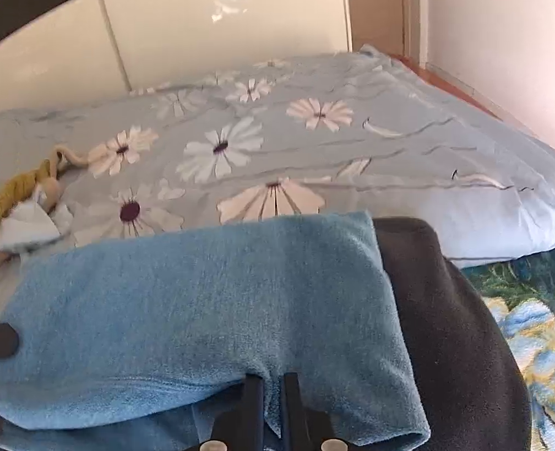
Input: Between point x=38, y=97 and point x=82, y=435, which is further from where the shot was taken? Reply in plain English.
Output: Of point x=82, y=435 and point x=38, y=97, the more distant from the viewpoint is point x=38, y=97.
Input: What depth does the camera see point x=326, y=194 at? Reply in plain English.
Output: From the lens, point x=326, y=194 is about 37.7 centimetres away.
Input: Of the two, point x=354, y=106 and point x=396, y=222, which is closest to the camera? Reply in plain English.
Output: Looking at point x=354, y=106 and point x=396, y=222, what sits nearer the lens is point x=396, y=222.
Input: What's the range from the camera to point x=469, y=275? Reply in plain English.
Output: In camera coordinates, point x=469, y=275 has a depth of 35.1 centimetres.
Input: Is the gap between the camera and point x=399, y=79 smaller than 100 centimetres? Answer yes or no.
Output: Yes
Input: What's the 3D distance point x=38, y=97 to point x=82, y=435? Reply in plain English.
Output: Point x=82, y=435 lies at a distance from point x=38, y=97 of about 171.9 centimetres.
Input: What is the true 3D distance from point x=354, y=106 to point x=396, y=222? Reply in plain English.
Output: The distance separating point x=354, y=106 and point x=396, y=222 is roughly 44.8 centimetres.
